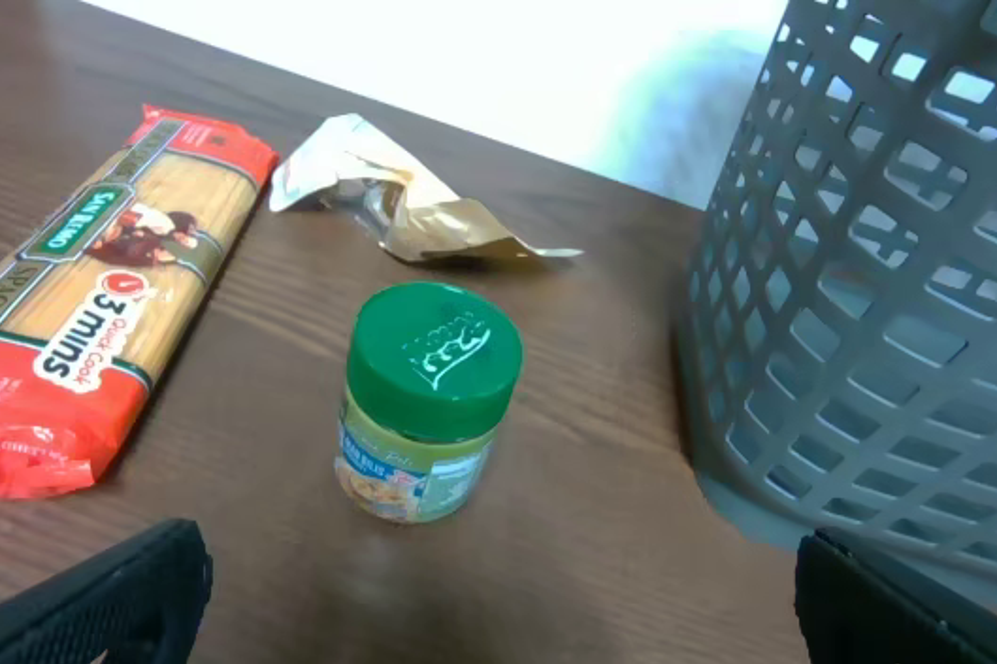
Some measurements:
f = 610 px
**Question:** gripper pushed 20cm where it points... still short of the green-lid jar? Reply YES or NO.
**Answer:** NO.

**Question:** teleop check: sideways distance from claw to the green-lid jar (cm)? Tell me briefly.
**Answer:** 2.3cm to the left, approximately.

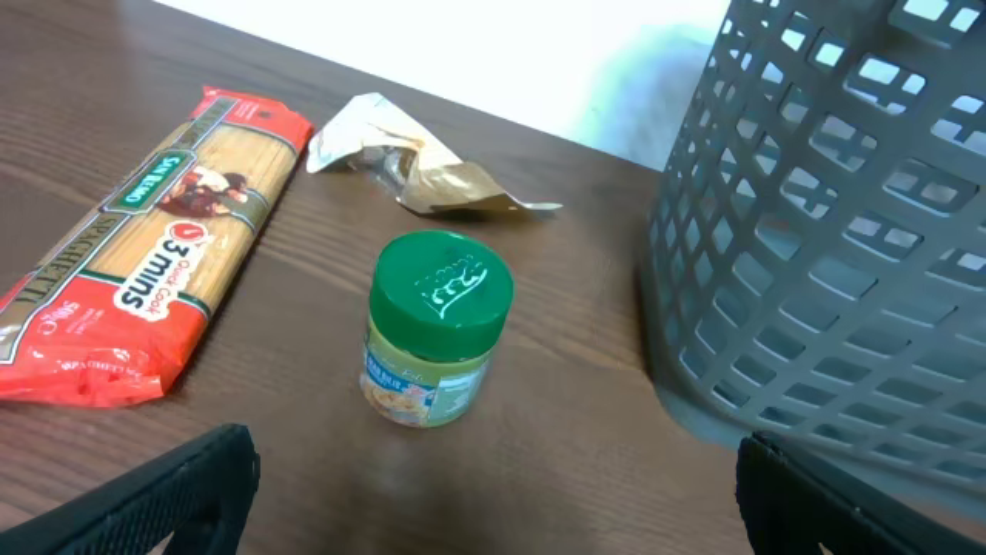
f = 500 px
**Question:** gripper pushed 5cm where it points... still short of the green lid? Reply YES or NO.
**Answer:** YES.

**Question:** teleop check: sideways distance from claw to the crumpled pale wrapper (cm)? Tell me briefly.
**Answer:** 7.2cm to the left, approximately.

